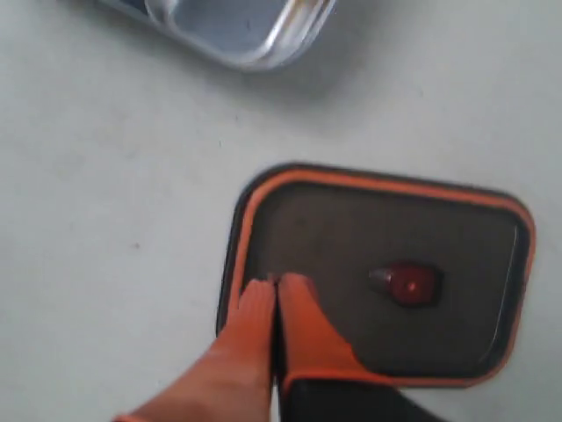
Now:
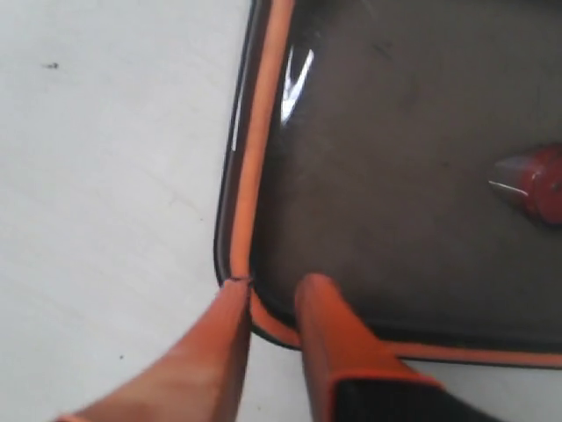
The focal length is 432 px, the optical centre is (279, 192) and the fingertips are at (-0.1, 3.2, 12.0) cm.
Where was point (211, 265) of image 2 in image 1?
[211, 324]
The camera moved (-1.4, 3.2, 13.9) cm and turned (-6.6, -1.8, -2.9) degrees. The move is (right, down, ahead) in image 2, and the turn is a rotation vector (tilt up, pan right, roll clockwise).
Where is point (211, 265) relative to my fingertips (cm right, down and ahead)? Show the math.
In image 1: (211, 324)
Lens distortion: small, but the parallax is too slight for a reliable depth
Estimated depth ≈ 15.5 cm
Right of the camera = (x − centre x) × depth / focal length = (211 − 279) × 15.5 / 432 = -2.4 cm
Down from the camera = (y − centre y) × depth / focal length = (265 − 192) × 15.5 / 432 = 2.6 cm
From the fingertips = (right, down, depth) − fingertips = (-2.4, 2.6, 15.5) − (-0.1, 3.2, 12.0) = (-2.3, -0.6, 3.5) cm
Would closing now pinch that exact spot? no
